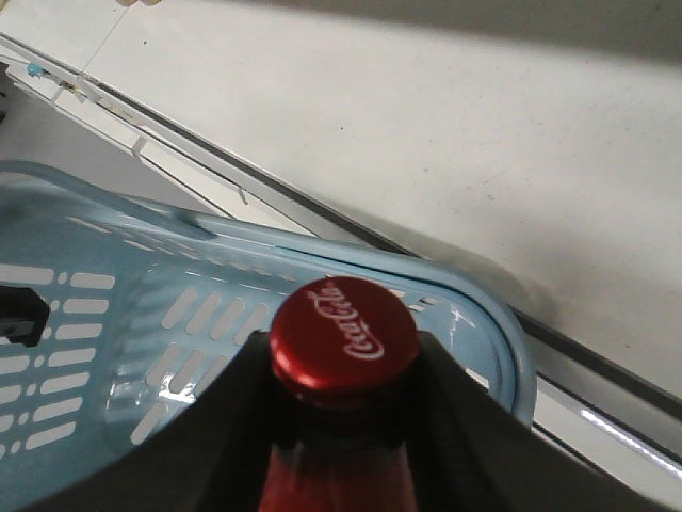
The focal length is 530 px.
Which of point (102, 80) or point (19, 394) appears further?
point (102, 80)

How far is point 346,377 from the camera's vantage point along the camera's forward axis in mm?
89

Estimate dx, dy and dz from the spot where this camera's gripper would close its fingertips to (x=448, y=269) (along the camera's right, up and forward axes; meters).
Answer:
(0.044, 0.017, 0.096)

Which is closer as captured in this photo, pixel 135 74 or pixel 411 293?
pixel 411 293

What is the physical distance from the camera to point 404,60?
1.192 ft

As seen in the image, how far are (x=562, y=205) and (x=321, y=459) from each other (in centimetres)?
20.2

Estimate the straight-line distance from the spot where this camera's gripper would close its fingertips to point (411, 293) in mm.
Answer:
122

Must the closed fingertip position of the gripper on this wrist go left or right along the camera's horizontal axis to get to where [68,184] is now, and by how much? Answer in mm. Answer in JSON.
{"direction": "left", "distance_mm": 124}

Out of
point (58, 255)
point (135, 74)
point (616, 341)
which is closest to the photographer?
point (616, 341)

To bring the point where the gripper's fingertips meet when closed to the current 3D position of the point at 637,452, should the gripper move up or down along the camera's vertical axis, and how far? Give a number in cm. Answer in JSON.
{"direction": "down", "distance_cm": 5.3}

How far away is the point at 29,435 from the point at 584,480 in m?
0.35

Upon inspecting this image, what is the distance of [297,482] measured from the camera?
0.10 meters

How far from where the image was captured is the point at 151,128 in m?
0.55

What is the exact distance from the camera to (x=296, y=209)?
14.24 inches

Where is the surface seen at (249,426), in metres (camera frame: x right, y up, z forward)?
(-0.014, -0.029, 0.083)

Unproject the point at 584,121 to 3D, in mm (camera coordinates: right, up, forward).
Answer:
(123, 59, 270)

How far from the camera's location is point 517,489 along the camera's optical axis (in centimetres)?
6.3

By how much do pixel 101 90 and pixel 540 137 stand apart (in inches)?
21.39

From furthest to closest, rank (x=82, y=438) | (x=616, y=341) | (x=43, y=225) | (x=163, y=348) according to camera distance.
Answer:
(x=163, y=348)
(x=82, y=438)
(x=43, y=225)
(x=616, y=341)

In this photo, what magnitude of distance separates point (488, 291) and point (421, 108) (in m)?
0.16

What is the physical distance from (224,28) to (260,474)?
0.51m

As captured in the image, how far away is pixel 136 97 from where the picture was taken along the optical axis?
1.849 ft

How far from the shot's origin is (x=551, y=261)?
0.25 meters

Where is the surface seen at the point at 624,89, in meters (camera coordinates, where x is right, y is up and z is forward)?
(0.142, 0.075, 0.267)

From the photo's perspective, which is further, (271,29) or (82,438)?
(271,29)

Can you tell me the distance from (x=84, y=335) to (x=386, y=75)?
0.27 meters

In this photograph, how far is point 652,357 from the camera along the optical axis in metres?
0.21
